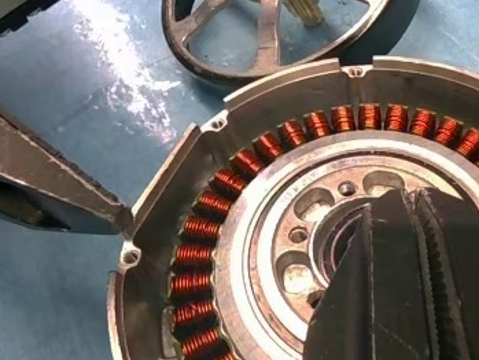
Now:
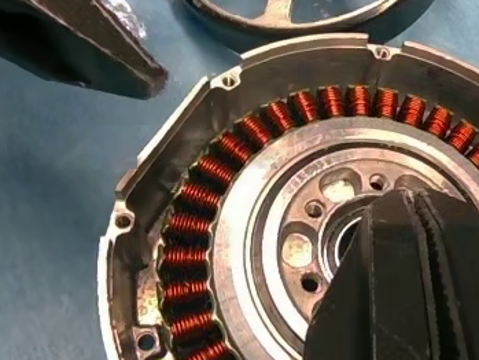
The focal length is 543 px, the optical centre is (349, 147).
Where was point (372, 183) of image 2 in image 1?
[363, 187]
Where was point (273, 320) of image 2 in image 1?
[274, 327]
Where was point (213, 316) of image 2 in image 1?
[220, 332]
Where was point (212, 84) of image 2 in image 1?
[202, 129]
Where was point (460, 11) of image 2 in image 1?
[451, 24]
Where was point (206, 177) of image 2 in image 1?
[205, 211]
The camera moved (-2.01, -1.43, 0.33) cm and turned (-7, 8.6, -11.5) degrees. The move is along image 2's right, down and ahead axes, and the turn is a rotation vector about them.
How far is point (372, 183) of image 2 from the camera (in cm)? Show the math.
Match in image 1: (363, 187)
Lens distortion: small
Without the rotation = (363, 187) rotated by (7, -8.6, 11.5) degrees = (280, 115)
Parallax in x = 280 − 372 = -92 px
Pixels from centre = 280 − 349 = -69 px
Depth = (focal length × move right − pixels from centre × move ahead) ÷ parallax = (543 × (-2.01) − (-69) × 0.33) ÷ (-92) = (-1091.43 − (-22.77)) ÷ (-92) = -1068.66 ÷ (-92) = 11.6 cm
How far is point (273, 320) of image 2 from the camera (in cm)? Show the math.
Match in image 1: (274, 327)
Lens distortion: small
Without the rotation = (274, 327) rotated by (7, -8.6, 11.5) degrees = (164, 235)
Parallax in x = 164 − 273 = -109 px
Pixels from centre = 164 − 349 = -185 px
Depth = (focal length × move right − pixels from centre × move ahead) ÷ parallax = (543 × (-2.01) − (-185) × 0.33) ÷ (-109) = (-1091.43 − (-61.05)) ÷ (-109) = -1030.38 ÷ (-109) = 9.5 cm
